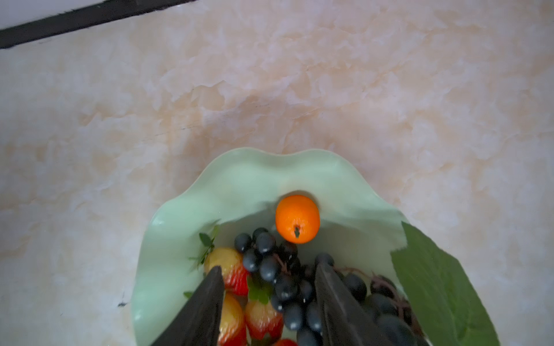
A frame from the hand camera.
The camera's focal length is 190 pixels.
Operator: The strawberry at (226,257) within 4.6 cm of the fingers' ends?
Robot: No
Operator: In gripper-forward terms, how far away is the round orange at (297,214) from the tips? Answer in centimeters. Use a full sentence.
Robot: The fingertips would draw even with the round orange at (297,214) after a forward move of 7.5 cm.
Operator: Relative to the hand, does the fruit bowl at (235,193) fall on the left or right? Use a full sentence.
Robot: From the hand's current position, the fruit bowl at (235,193) is to the left.
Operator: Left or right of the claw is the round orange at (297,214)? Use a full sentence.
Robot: In the photo, the round orange at (297,214) is found to the right of the gripper.
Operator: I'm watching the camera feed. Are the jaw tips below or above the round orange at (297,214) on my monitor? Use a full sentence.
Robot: The jaw tips appear below the round orange at (297,214) in the picture.
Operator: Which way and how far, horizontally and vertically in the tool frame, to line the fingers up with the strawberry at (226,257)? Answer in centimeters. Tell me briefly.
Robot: You'd move 3.7 cm to the left and 6.1 cm down.
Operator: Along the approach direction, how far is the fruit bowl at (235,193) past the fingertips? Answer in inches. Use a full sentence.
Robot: To be level with the fruit bowl at (235,193), the gripper must still advance 3.2 in.
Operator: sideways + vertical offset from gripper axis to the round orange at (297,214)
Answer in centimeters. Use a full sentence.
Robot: The gripper should go 2.7 cm to the right and 2.8 cm down.
